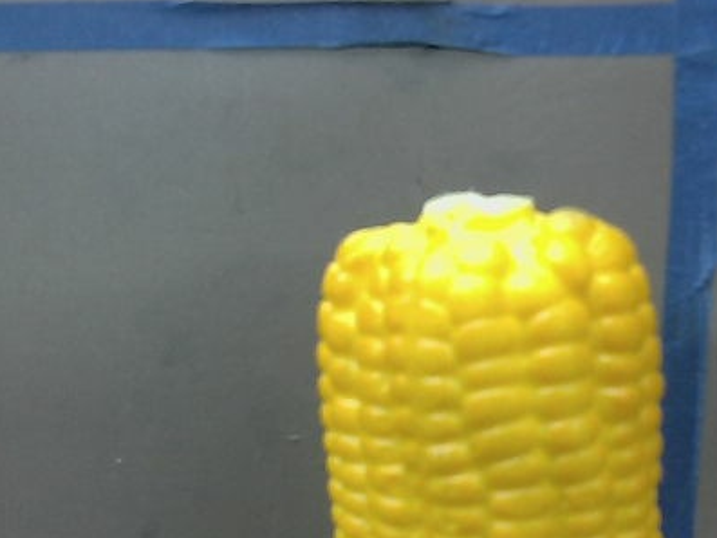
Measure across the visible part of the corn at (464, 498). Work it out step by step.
True size: about 4.7 cm
Endpoints: (331, 498), (654, 498)
Size in pixels = 654 - 331 = 323 px
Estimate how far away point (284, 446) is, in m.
0.193
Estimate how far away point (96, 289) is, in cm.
19.1
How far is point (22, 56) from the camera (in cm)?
18.3
